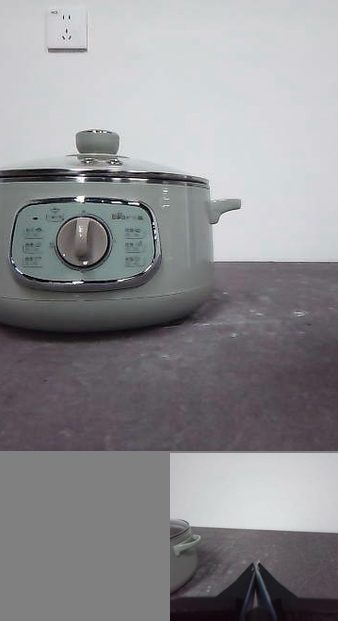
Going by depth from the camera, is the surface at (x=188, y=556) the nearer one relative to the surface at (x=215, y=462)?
yes
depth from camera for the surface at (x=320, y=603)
~5.6 cm
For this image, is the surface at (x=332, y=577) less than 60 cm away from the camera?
yes
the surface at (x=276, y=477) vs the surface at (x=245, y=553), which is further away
the surface at (x=276, y=477)
